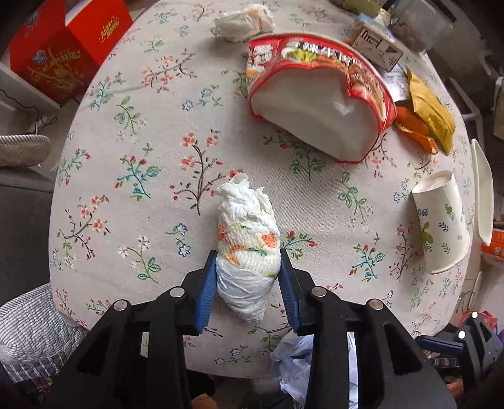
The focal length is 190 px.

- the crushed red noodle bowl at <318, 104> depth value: 94 mm.
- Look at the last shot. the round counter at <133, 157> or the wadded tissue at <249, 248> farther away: The round counter.
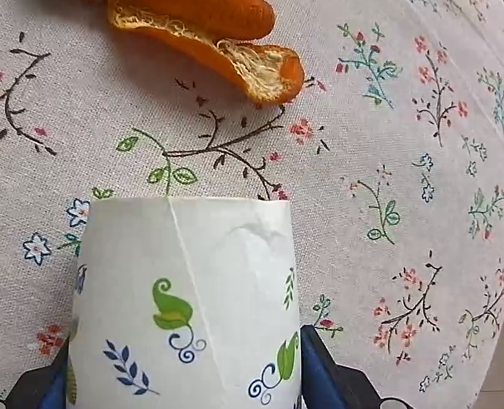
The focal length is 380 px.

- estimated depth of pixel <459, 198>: 188 mm.
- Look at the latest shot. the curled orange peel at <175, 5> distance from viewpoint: 109 mm.
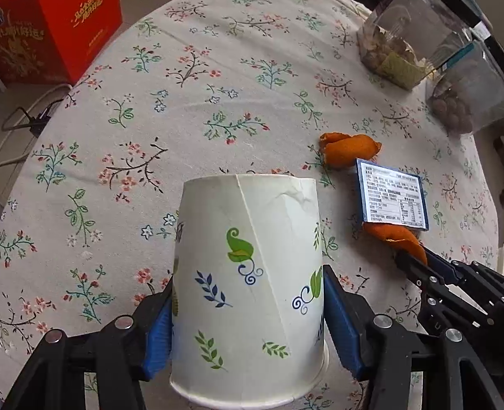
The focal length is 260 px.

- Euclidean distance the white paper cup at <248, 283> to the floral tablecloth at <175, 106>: 173 mm.
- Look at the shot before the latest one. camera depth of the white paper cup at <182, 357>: 76 mm.
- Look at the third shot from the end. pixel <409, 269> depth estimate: 144 mm.
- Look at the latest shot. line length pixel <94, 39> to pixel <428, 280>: 736 mm.
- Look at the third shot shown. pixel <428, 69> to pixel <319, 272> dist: 321 mm.
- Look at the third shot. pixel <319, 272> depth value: 95 mm.
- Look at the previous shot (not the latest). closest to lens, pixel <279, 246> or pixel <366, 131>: Pixel <279, 246>.
